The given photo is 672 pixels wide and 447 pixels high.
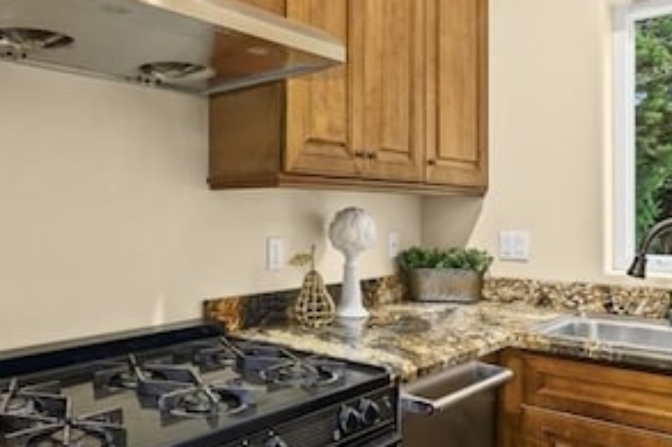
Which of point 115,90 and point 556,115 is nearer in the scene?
point 115,90

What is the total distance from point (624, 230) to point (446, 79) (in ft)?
2.97

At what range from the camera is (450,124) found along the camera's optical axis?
2.61 meters

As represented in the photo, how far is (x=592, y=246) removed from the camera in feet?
8.87

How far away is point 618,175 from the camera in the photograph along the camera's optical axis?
2734 millimetres

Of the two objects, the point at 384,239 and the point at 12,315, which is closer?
the point at 12,315

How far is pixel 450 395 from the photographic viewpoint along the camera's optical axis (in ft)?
6.12

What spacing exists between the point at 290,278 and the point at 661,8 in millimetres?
1719

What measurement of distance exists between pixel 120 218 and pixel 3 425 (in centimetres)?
75

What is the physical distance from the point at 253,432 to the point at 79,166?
843mm

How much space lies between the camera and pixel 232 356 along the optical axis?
1700 millimetres

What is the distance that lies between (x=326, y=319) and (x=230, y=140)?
27.3 inches

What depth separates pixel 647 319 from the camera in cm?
255

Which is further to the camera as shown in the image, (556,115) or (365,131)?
(556,115)

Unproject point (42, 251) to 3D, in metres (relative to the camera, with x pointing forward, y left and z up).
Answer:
(1.52, 0.74, -0.07)

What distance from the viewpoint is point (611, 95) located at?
8.91ft

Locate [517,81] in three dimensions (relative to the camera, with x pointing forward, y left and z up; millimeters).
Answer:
(2863, -725, 594)

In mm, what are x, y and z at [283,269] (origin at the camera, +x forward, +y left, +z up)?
(2294, 199, -161)

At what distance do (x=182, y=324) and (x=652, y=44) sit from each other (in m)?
2.07

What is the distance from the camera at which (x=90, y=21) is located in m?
1.25

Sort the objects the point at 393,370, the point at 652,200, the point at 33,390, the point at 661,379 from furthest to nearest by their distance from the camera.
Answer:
1. the point at 652,200
2. the point at 661,379
3. the point at 393,370
4. the point at 33,390

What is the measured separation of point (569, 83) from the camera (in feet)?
9.02

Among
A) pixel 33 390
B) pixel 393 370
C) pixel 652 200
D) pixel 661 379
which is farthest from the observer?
pixel 652 200
